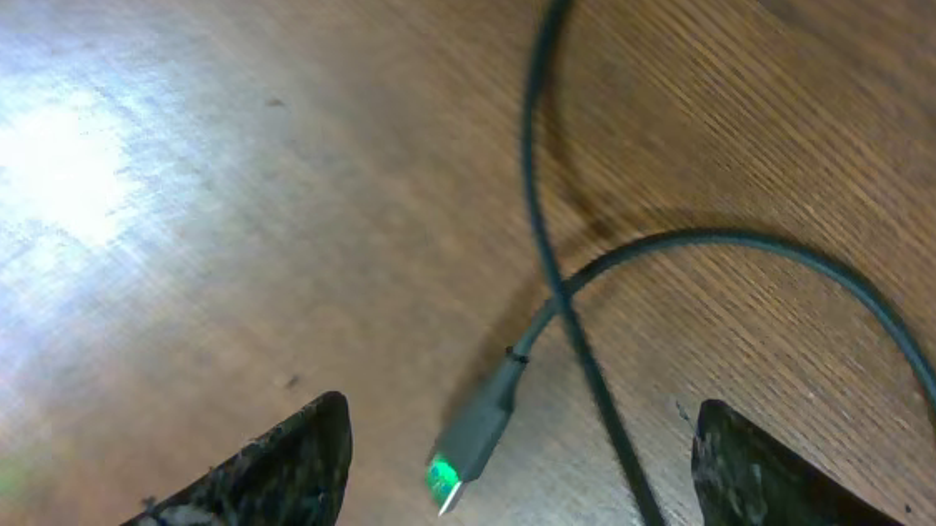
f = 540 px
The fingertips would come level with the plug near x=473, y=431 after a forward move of 0.04m.
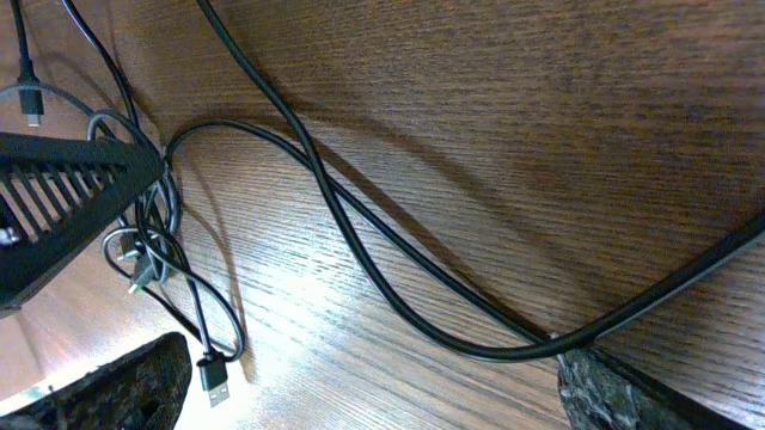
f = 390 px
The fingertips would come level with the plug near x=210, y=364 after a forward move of 0.09m.
